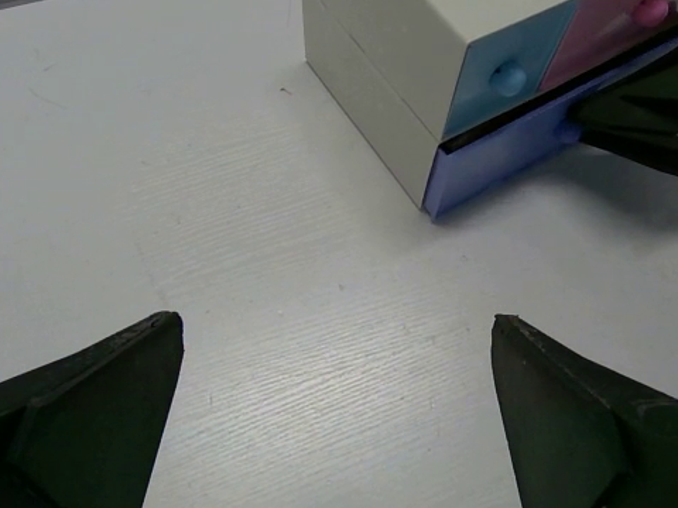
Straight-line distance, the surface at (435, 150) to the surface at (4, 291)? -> Around 30.2 cm.
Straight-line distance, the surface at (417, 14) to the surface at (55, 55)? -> Around 33.3 cm.
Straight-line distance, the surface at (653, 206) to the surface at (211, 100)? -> Around 35.5 cm.
